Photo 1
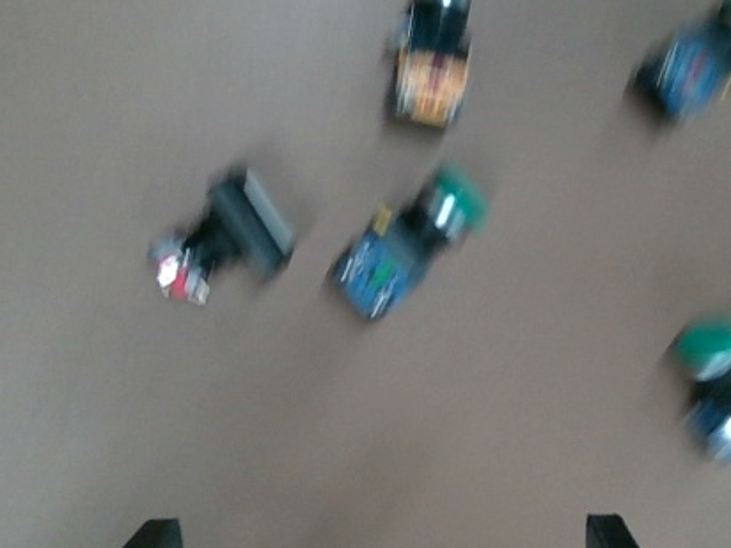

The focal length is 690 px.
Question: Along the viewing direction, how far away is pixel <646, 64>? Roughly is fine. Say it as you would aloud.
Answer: Fifteen inches

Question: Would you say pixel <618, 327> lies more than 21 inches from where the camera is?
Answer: No

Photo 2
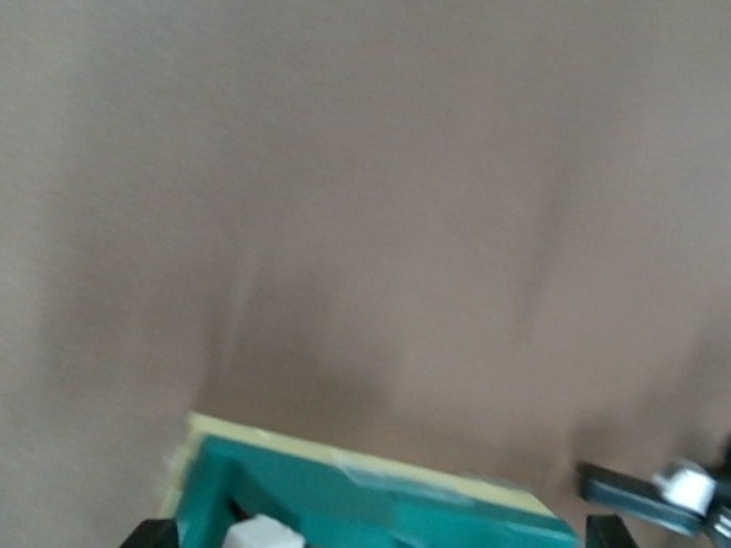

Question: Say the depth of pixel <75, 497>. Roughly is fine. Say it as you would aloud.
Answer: Seven inches

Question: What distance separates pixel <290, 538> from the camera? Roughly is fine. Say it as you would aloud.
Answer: Five inches

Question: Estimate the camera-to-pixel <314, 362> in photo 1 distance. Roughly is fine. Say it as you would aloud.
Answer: Fourteen inches

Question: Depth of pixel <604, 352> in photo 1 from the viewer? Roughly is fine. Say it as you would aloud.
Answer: Sixteen inches

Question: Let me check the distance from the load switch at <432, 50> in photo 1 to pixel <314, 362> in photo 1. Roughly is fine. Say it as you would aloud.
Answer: Seven inches

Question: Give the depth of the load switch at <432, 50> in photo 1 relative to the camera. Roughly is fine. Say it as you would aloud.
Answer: Thirteen inches

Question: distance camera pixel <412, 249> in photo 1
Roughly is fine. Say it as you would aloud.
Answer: Thirteen inches

